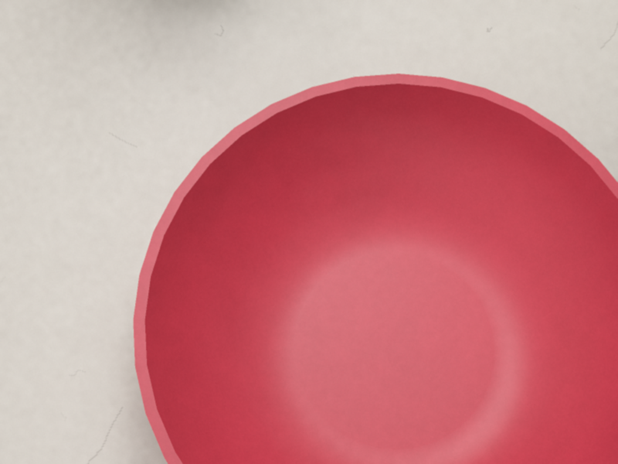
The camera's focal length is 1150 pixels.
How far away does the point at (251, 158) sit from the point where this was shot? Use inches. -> 12.4 inches
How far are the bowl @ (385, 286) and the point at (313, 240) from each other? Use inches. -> 1.0 inches
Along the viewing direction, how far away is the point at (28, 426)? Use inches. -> 12.6 inches
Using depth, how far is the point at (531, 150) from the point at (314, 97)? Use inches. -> 2.4 inches
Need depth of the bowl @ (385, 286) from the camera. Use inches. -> 13.0 inches
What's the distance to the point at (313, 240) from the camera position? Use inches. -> 13.1 inches
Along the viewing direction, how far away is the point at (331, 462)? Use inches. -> 12.4 inches
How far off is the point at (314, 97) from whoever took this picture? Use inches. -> 12.3 inches
